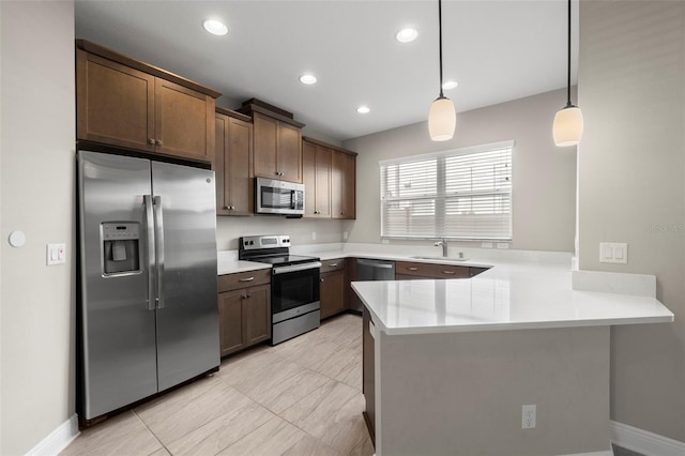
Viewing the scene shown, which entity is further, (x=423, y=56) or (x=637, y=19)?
(x=423, y=56)

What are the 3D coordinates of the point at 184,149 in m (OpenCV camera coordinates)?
(-1.31, -0.65, 2.48)

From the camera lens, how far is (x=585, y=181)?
1.74 meters

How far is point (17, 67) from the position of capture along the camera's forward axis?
61.2 inches

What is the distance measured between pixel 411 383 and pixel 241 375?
1712 mm

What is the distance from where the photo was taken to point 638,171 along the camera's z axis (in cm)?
161

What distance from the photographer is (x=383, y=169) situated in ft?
15.1

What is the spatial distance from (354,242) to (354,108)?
83.8 inches

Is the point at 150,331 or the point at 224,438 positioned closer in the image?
the point at 224,438

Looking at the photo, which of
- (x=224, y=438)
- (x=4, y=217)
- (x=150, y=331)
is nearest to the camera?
(x=4, y=217)

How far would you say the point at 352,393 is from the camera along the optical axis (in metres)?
2.28

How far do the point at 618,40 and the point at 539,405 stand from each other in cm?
200

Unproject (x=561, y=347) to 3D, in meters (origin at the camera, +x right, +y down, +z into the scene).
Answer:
(1.12, 0.61, 1.52)

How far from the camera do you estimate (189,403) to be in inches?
85.9

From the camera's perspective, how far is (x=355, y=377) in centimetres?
251

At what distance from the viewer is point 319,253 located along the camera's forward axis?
14.9 ft

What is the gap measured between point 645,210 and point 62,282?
333 cm

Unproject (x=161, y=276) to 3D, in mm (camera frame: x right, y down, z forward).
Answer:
(-1333, 358, 2188)

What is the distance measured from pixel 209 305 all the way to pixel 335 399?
1.27 m

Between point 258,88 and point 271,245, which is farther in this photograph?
point 271,245

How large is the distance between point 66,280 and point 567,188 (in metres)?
4.35

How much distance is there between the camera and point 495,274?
241cm

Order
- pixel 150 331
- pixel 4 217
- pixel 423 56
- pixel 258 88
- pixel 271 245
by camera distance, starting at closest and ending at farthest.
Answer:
pixel 4 217 < pixel 150 331 < pixel 423 56 < pixel 258 88 < pixel 271 245
